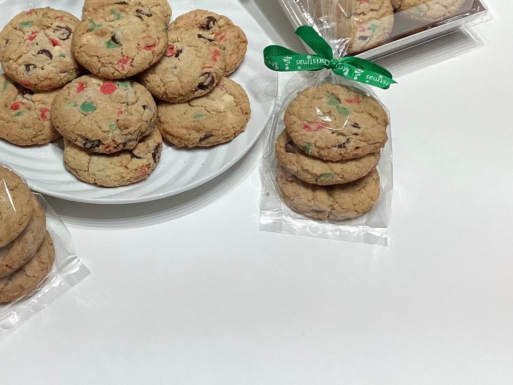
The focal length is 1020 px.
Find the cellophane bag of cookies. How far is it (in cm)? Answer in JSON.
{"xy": [327, 138], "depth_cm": 76.1}
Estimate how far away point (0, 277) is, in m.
0.741
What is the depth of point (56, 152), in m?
0.798
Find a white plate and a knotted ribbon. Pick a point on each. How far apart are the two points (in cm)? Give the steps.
White plate: pixel (173, 158), depth ≈ 79.7 cm
Knotted ribbon: pixel (325, 60), depth ≈ 79.9 cm
Offset in the image plane ≈ 14.1 cm
Depth offset = 79.9 - 79.7 = 0.2 cm
Straight-line distance = √(offset in the image plane² + depth offset²) = √(14.1² + 0.2²) = 14.1 cm
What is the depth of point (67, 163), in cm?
77.5
